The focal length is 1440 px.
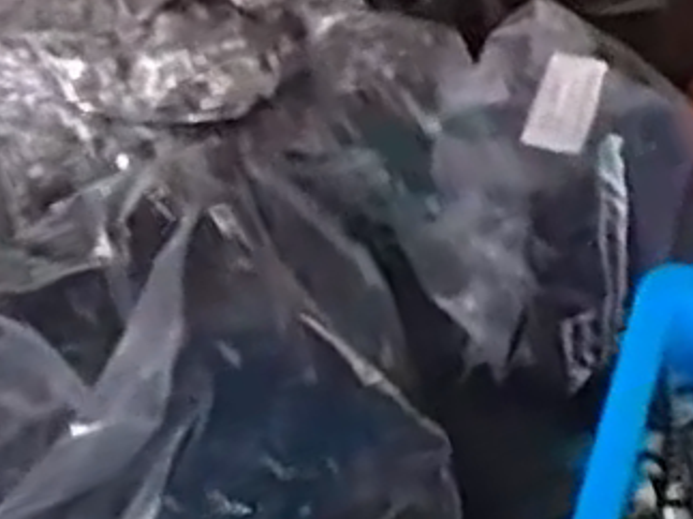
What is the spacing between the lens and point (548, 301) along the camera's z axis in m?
0.642

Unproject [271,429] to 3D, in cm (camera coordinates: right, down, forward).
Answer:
(-3.2, 7.2, 61.5)

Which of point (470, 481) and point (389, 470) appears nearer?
point (389, 470)

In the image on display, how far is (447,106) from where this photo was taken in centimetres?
59.6

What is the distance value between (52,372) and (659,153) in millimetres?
274

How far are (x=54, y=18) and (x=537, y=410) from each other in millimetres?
279

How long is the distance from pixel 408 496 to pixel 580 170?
0.531 feet

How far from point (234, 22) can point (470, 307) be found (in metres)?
0.172

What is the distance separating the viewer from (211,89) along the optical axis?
64.8 cm

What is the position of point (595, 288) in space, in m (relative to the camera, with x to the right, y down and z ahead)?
(0.110, 0.013, 0.636)

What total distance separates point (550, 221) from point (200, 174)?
15.7 cm

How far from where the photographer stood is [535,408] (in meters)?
0.646

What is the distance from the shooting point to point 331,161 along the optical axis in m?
0.688

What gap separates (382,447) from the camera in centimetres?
60.8

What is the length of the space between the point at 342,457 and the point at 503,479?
81mm

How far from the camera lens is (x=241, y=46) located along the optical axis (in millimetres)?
658

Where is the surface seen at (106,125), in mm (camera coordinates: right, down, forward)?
(-112, -63, 672)

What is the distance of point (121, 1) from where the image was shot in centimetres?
65.2

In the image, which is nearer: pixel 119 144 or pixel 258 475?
pixel 258 475

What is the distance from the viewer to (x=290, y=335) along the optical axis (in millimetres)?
620
